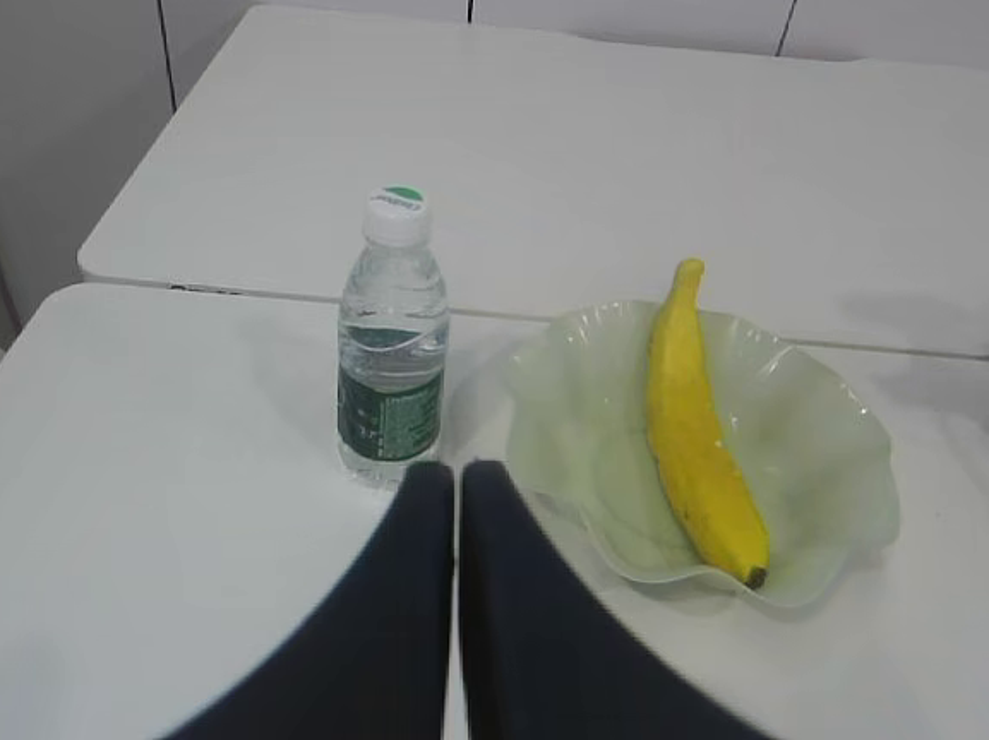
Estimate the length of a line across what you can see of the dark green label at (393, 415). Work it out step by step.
True size ≈ 5.4 cm
Opposite edges: (338, 413), (439, 418)
Size in the image = √((439 − 338)² + (418 − 413)²) = 101 px
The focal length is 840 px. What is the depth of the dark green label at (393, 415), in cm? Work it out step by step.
Distance = focal length × true size ÷ size in the image = 840 × 5.4 ÷ 101 = 44.9 cm
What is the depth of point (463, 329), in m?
0.597
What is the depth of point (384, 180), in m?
0.763
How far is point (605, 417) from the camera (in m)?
0.528
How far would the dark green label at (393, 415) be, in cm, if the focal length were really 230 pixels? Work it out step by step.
Distance = focal length × true size ÷ size in the image = 230 × 5.4 ÷ 101 = 12.3 cm
